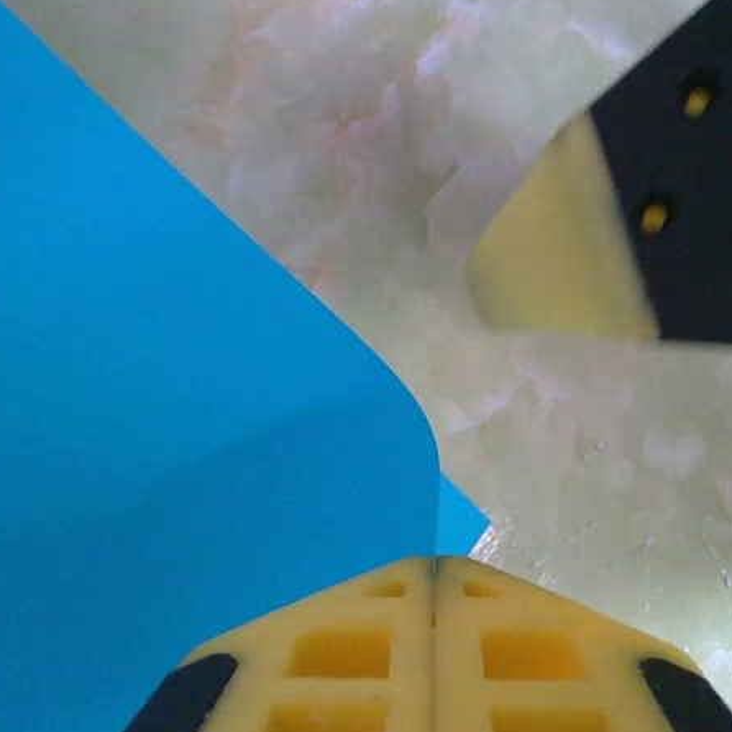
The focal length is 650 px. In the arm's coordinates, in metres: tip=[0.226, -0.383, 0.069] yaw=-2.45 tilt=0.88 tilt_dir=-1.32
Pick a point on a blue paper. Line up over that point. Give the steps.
Blue paper: pixel (155, 448)
Where the gripper would land: (322, 539)
Gap right in the image ≈ -0.036 m
Gap up in the image ≈ 0.018 m
Image right, in the arm's axes = (cos(yaw), sin(yaw)) = (cos(-2.45), sin(-2.45)) = (-0.770, -0.638)
Image up, in the arm's axes = (-sin(yaw), cos(yaw)) = (0.638, -0.770)
Move = gap right × image right + gap up × image up = -0.036 × (-0.770, -0.638) + 0.018 × (0.638, -0.770) = (0.039, 0.009) m
Target = tip + move = (0.226, -0.383) + (0.039, 0.009) = (0.265, -0.374) m
Length of the move = √(0.039² + 0.009²) = 0.040 m
Already lined up (within 0.02 m)? 0.040 ≥ 0.02, so no
